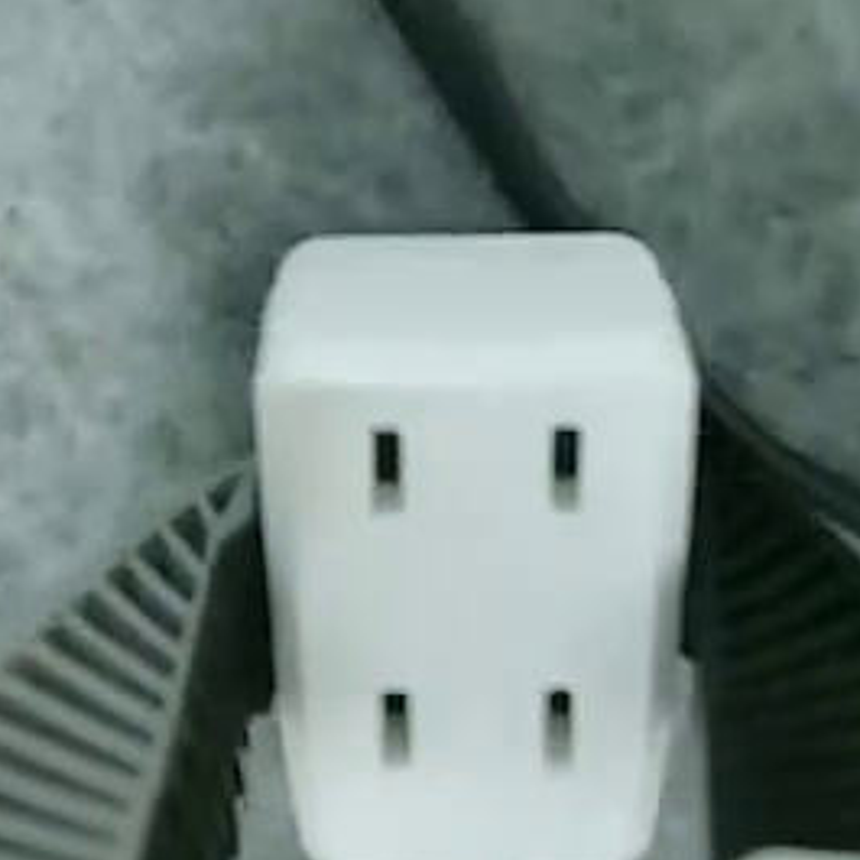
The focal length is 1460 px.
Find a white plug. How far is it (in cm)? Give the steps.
Position in the image: (475, 404)
Edges: (270, 566), (683, 566)
Size in the image = 683 - 270 = 413 px
Real size ≈ 2.9 cm
Distance from the camera = focal length · real size / size in the image = 1460 · 2.9 / 413 = 10.3 cm
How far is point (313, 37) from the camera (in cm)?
11.0
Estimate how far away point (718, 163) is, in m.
0.116
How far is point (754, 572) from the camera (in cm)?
10.2
